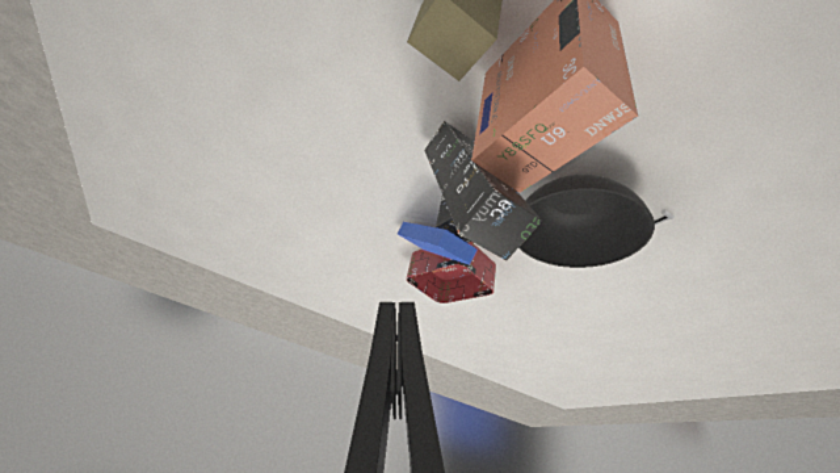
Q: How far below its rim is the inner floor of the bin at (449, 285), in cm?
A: 4.8 cm
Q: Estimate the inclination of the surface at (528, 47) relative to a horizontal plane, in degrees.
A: 90°
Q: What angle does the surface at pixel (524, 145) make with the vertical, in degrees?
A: 90°
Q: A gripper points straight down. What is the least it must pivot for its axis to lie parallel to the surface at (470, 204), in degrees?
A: 0°
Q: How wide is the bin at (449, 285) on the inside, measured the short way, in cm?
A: 9.8 cm
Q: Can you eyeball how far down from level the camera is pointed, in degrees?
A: 34°
